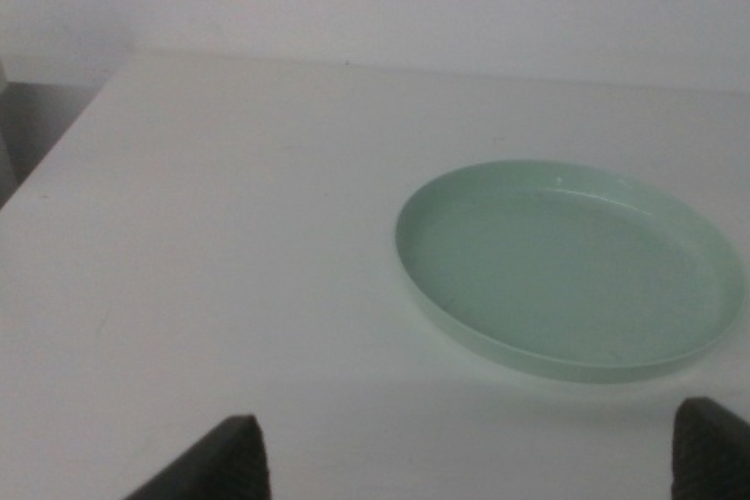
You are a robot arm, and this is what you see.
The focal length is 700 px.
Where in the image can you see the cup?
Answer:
Cup not found
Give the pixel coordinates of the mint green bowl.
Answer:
(570,266)
